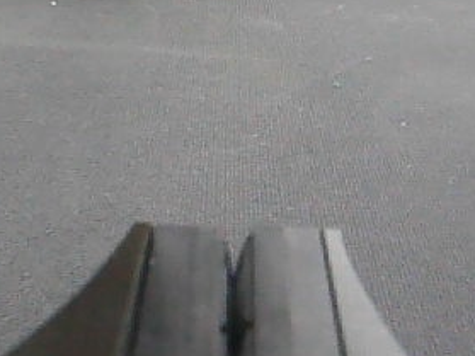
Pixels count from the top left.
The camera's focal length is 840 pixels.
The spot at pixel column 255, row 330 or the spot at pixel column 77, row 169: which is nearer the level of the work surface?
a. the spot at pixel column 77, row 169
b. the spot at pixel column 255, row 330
a.
